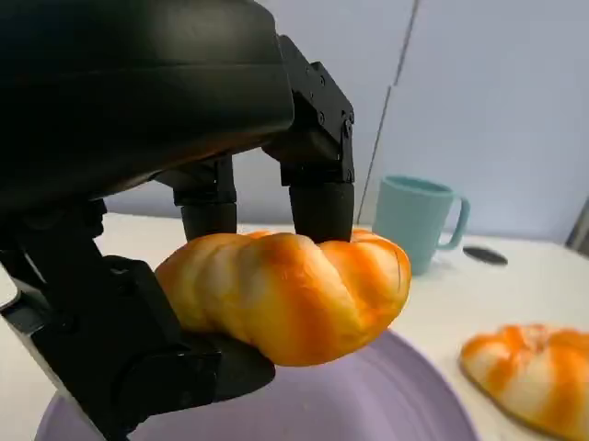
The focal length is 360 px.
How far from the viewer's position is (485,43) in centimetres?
44.3

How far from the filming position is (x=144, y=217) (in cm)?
42.3

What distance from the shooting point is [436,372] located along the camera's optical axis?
0.688 ft

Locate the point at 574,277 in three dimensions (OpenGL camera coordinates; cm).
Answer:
(35.1, -7.2, -45.7)

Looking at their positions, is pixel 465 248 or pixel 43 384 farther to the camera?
pixel 465 248

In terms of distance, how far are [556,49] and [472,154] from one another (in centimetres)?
16.1

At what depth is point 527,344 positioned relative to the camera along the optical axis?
244 millimetres

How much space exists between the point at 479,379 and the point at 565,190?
442mm

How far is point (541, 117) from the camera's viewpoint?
490mm

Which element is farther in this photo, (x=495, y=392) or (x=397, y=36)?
(x=397, y=36)

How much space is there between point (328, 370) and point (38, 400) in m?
0.16

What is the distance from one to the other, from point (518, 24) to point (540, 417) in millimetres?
444

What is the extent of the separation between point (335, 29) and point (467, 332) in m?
0.35

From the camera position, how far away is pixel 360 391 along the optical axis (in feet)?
0.71

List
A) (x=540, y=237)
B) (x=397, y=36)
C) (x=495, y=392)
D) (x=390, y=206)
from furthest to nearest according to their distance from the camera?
(x=540, y=237), (x=397, y=36), (x=390, y=206), (x=495, y=392)

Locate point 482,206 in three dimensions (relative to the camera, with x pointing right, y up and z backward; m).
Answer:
(0.272, 0.023, -0.536)

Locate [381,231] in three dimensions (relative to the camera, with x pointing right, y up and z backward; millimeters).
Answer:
(87, -11, -386)

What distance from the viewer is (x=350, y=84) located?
1.441 feet

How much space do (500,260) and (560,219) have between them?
18.3 centimetres

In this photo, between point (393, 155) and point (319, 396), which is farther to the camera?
point (393, 155)

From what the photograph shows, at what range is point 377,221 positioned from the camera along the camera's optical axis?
39.0 cm

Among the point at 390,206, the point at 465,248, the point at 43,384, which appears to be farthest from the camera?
the point at 465,248

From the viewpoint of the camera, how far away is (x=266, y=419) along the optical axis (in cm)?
19.3
